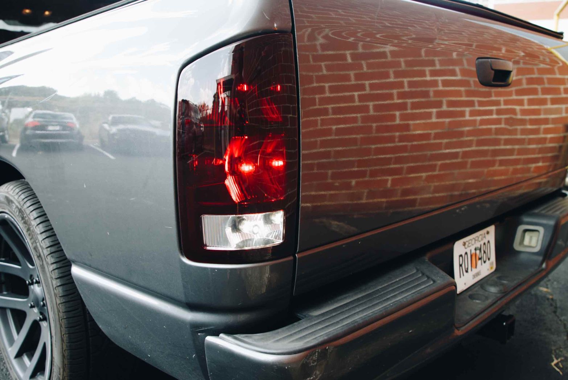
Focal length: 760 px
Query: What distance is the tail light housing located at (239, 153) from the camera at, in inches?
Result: It's 66.3 in away.
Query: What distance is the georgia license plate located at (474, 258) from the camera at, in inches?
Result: It's 92.8 in away.
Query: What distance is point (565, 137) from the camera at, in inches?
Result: It's 106.8 in away.
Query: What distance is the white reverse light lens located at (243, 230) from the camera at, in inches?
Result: It's 67.3 in away.
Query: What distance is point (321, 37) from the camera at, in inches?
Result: It's 69.6 in away.
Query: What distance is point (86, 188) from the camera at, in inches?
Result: It's 76.8 in away.
